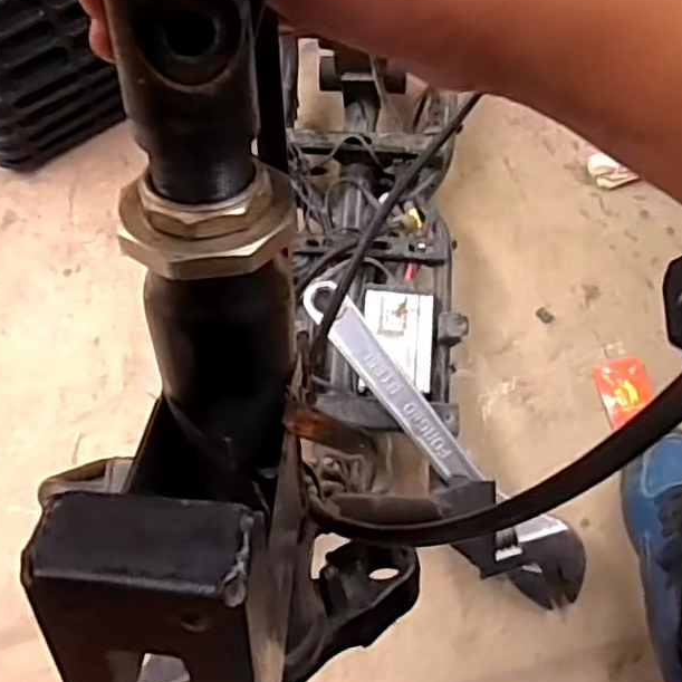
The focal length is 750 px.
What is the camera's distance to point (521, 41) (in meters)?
0.171

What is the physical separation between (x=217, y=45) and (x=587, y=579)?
0.690 metres

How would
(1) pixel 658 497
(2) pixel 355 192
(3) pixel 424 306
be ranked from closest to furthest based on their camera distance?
(1) pixel 658 497, (3) pixel 424 306, (2) pixel 355 192

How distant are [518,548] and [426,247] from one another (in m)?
0.324

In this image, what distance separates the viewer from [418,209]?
32.15 inches

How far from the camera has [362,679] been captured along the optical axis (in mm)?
705

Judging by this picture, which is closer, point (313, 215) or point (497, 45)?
point (497, 45)

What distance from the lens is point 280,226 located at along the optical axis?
0.186m

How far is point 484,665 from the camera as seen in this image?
698 mm

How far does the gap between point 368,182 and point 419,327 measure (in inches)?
7.65

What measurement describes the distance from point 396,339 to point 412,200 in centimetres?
18.3

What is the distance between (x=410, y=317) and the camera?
75.3 cm

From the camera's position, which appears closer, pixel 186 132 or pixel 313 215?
pixel 186 132

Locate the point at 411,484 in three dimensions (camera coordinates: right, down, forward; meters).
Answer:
(0.072, 0.143, 0.757)

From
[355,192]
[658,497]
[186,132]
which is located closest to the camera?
[186,132]

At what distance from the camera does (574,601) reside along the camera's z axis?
2.319 ft

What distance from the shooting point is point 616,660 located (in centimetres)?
69.8

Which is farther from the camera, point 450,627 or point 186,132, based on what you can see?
point 450,627

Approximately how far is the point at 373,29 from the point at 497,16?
2.9 cm

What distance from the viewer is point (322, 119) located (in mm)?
967

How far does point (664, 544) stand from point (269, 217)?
606 mm

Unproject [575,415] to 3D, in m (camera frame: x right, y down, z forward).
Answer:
(0.250, 0.078, 0.794)

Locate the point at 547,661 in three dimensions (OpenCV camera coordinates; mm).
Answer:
(190, 292, 699)
